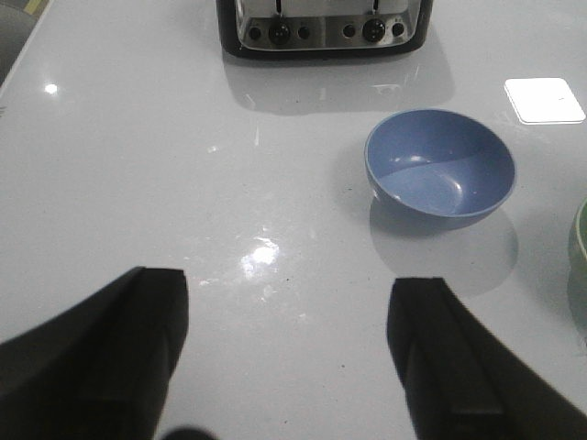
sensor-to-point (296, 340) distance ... 36.6 centimetres
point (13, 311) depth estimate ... 38.6 centimetres
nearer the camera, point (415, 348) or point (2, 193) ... point (415, 348)
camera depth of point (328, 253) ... 41.6 centimetres
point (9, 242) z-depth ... 43.0 centimetres
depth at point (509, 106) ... 53.6 centimetres
